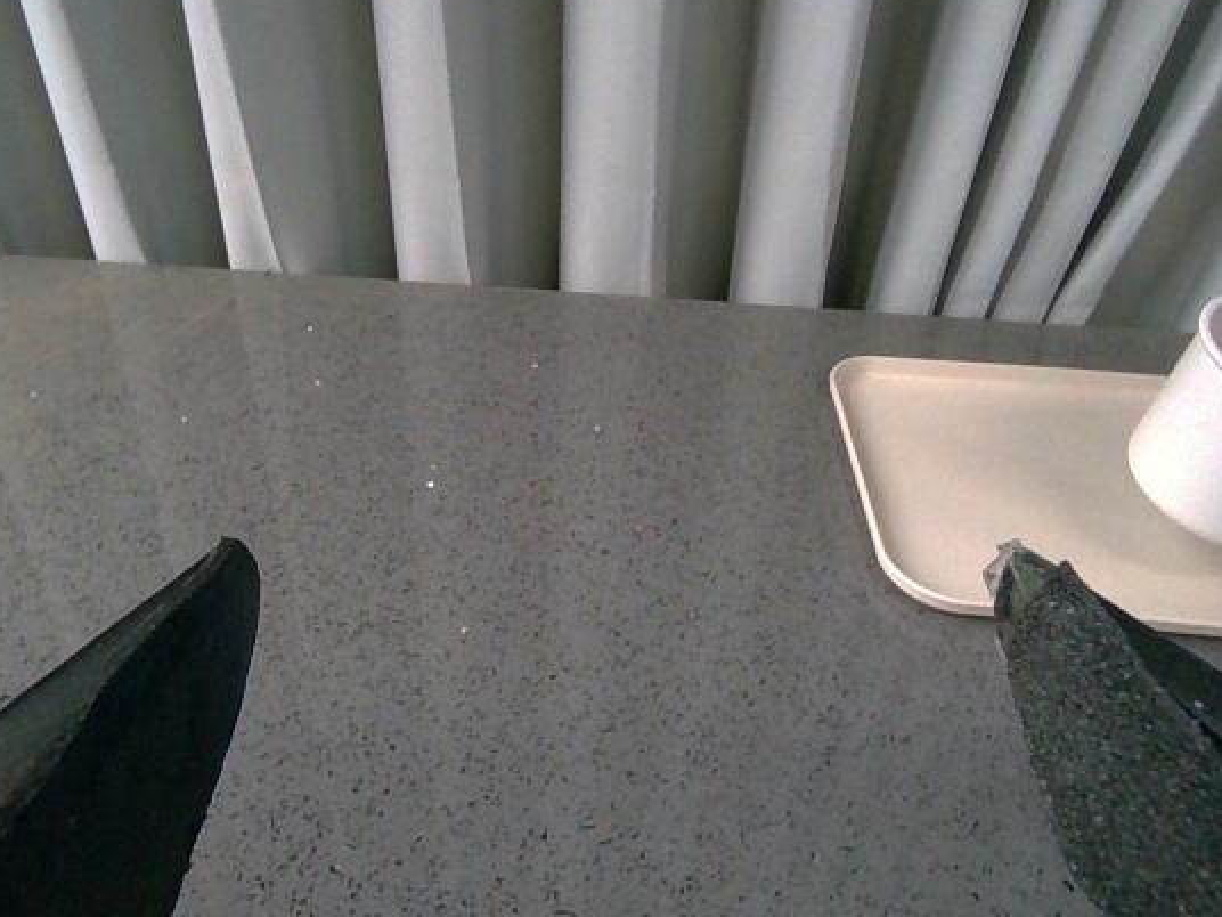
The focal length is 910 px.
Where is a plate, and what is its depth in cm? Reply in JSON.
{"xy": [949, 473], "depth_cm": 50.6}
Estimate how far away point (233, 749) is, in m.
0.349
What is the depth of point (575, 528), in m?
0.465
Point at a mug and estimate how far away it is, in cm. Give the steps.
Pixel: (1211, 425)
Edges: (1198, 320), (1198, 534)
Apparent span = 534 − 320 = 214 px
Physical span ≈ 9.4 cm
Depth = focal length × physical span ÷ apparent span = 910 × 9.4 ÷ 214 = 40.0 cm
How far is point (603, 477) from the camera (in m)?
0.501
